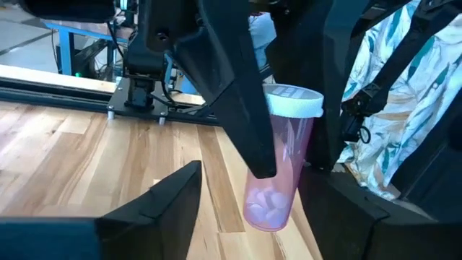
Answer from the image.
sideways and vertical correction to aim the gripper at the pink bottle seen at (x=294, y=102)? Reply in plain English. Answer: Jog 1.1 cm to the right and 3.7 cm up.
